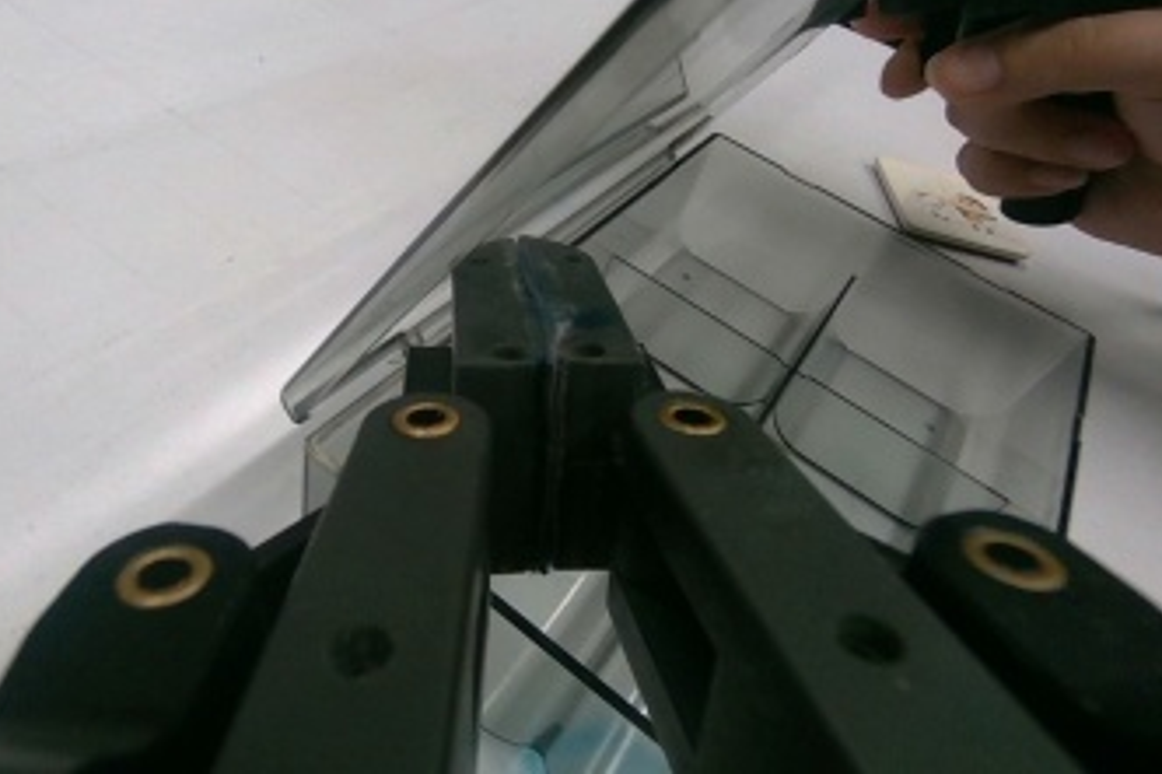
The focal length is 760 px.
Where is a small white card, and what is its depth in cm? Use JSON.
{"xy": [946, 215], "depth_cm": 33.6}
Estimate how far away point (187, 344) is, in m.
0.198
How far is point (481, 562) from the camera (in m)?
0.062
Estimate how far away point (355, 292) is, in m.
0.226
